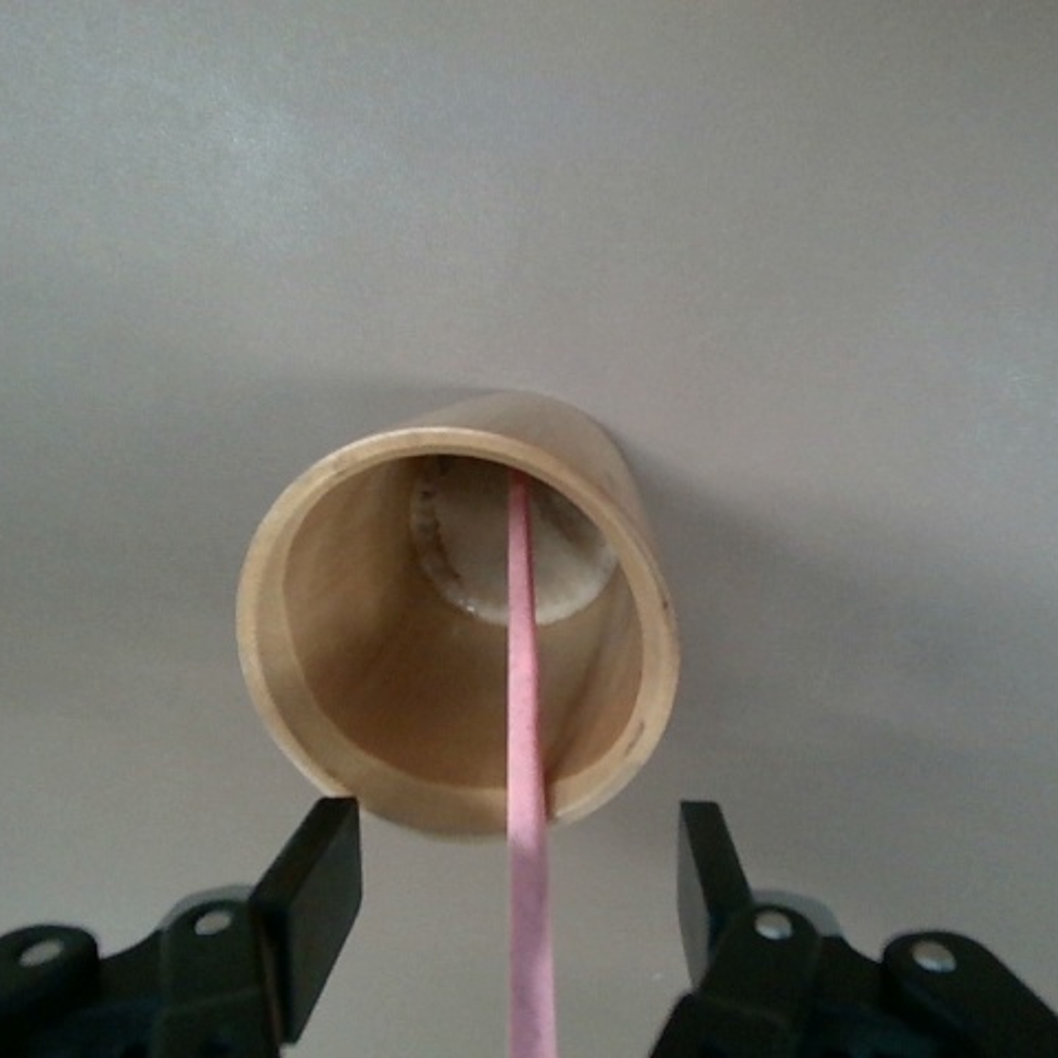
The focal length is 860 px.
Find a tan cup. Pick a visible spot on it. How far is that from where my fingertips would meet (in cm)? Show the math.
Where the fingertips would meet: at (524, 843), depth ~ 16.4 cm
Tan cup: at (371, 596), depth ~ 20.7 cm
Forward = object depth - fingertip depth = 20.7 - 16.4 = 4.3 cm
Right of the fingertips ~ -4.0 cm
Down from the fingertips ~ -4.4 cm
Total distance = sqrt(forward**2 + right**2 + down**2) = sqrt(4.3**2 + (-4.0)**2 + (-4.4)**2) = 7.3 cm
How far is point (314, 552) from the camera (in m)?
0.162
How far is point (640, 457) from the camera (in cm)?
26.7
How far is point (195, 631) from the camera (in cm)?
28.2
